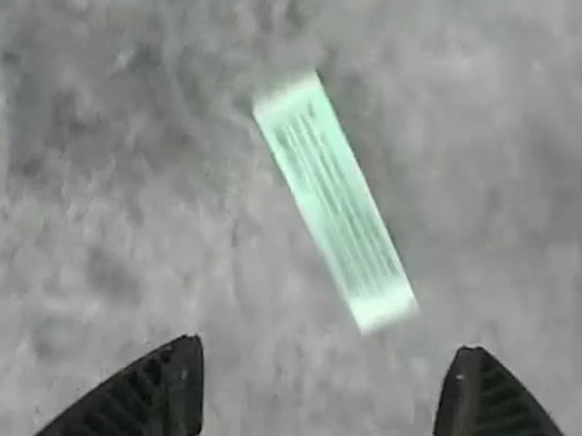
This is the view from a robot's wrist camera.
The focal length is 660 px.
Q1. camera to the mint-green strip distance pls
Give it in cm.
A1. 16.5

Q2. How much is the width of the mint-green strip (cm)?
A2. 1.8

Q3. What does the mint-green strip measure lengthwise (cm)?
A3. 6.8

